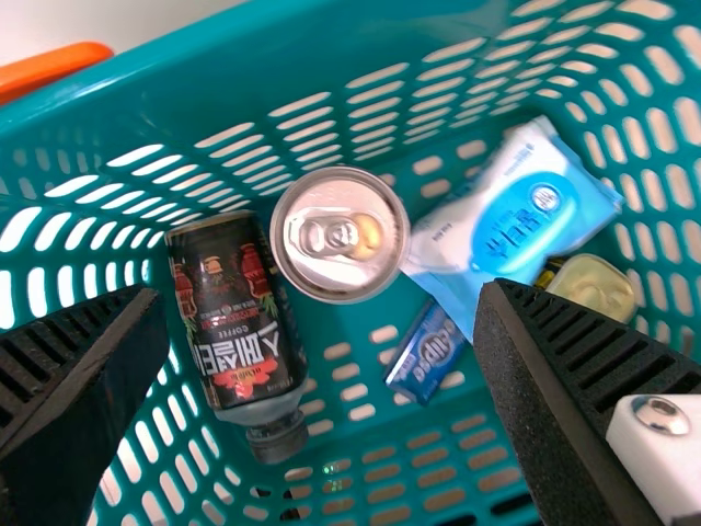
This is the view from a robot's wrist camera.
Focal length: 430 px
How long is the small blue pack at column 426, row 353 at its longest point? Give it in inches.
~2.5 inches.
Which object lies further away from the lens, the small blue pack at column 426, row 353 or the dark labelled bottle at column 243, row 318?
The small blue pack.
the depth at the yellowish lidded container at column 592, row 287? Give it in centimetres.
~28.1 centimetres.
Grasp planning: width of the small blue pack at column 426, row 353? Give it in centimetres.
~3.7 centimetres.
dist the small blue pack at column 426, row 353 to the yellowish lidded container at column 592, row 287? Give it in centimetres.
~11.9 centimetres.
